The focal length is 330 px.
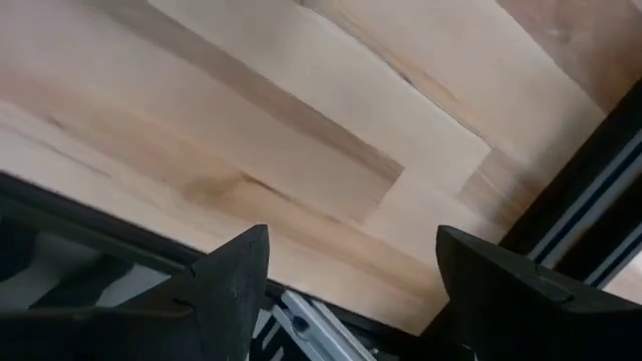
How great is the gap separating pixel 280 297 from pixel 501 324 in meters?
0.142

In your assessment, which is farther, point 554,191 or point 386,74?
point 554,191

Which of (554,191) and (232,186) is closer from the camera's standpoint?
(232,186)

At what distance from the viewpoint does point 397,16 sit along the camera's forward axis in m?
0.147

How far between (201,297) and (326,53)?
12.0cm

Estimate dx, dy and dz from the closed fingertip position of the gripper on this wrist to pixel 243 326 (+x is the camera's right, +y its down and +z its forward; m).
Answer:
(-0.032, 0.018, -0.027)

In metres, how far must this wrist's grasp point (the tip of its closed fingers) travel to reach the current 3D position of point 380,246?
0.090

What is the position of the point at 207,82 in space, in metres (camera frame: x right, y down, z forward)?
(-0.053, -0.044, 0.144)

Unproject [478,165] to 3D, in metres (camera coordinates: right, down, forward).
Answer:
(0.086, -0.009, 0.185)

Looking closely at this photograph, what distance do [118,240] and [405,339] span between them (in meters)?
0.190

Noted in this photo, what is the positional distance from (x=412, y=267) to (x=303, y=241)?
73 mm

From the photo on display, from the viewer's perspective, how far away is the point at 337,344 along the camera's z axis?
18.3 centimetres

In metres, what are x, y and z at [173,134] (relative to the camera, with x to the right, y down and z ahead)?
(-0.071, -0.022, 0.149)

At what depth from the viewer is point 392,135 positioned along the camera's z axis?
0.168m

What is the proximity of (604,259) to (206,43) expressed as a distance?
26.3cm

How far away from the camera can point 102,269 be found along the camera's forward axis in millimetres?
166

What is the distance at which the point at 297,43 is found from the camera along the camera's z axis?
144mm

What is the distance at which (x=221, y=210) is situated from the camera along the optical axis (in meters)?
0.168

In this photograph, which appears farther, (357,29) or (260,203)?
(260,203)

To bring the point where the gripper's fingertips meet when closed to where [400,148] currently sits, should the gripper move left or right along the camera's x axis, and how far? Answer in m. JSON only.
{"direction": "right", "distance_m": 0.028}

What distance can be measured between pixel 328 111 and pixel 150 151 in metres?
0.085

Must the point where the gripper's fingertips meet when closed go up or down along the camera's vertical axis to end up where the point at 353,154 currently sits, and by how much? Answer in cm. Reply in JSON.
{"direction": "up", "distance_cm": 3.2}

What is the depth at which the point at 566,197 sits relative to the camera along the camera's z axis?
190 millimetres

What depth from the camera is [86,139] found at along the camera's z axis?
14.4 centimetres

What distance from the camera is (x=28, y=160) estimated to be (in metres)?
0.143
